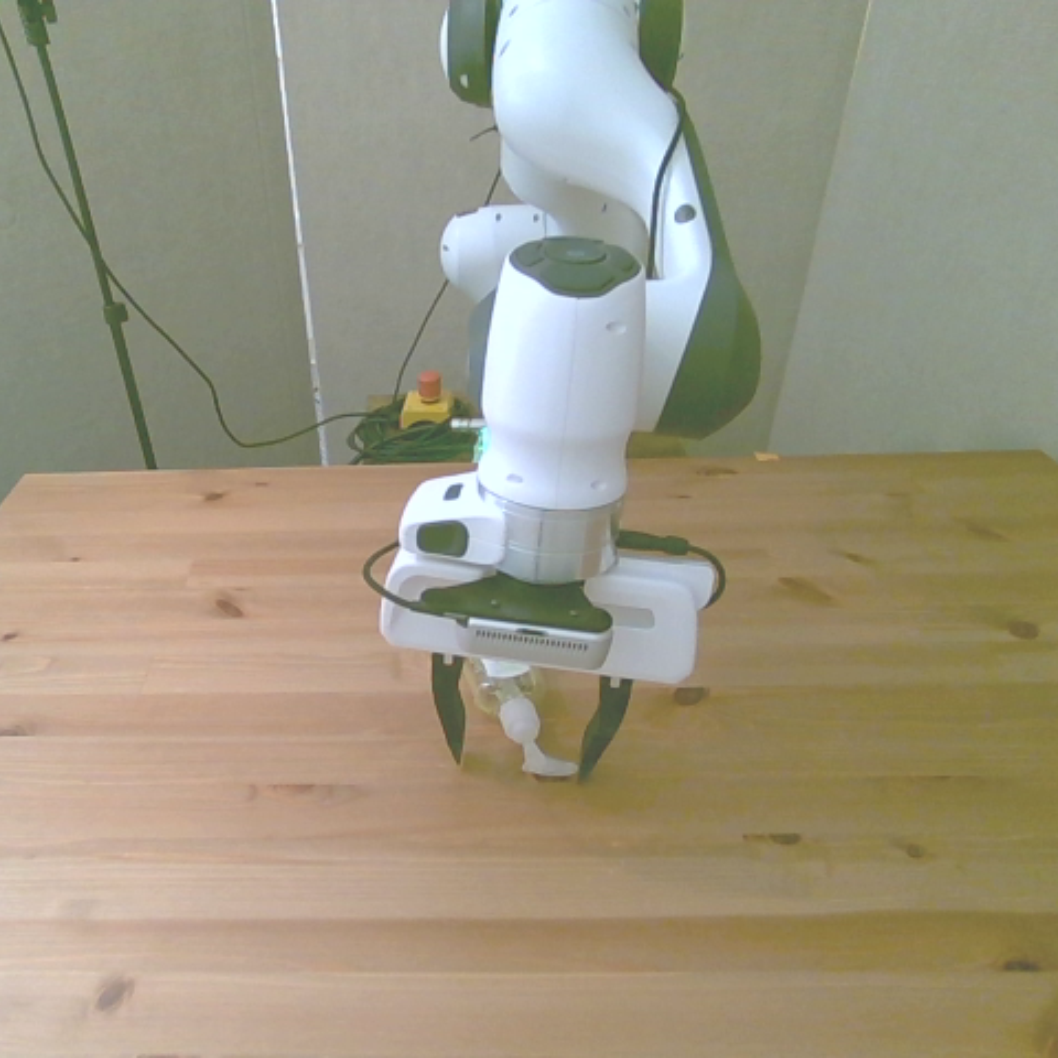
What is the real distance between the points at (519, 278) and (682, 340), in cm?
12.6
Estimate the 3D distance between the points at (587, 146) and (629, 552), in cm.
29.9
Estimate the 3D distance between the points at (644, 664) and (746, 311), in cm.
22.2
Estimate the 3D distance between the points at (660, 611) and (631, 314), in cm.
18.0
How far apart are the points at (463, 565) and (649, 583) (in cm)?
11.0
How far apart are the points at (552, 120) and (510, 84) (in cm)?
4.2
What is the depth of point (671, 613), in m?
0.516
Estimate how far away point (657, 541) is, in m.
0.513
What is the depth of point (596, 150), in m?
0.612
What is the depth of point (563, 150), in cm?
62.5
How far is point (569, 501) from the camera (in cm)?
47.2
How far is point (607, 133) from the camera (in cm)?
59.9
